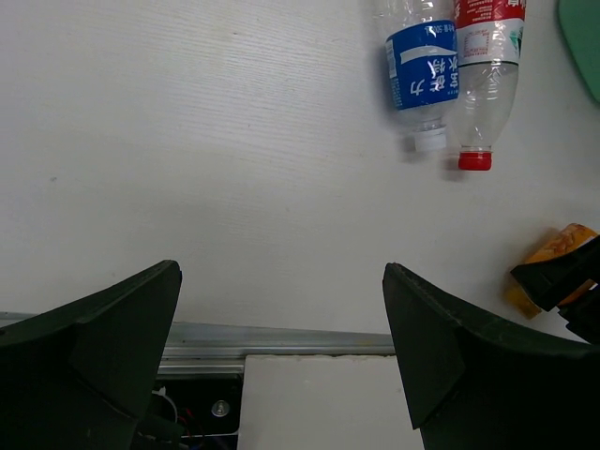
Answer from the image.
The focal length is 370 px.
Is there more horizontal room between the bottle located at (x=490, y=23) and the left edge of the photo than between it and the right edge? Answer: yes
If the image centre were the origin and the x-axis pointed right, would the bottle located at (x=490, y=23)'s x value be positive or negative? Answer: positive
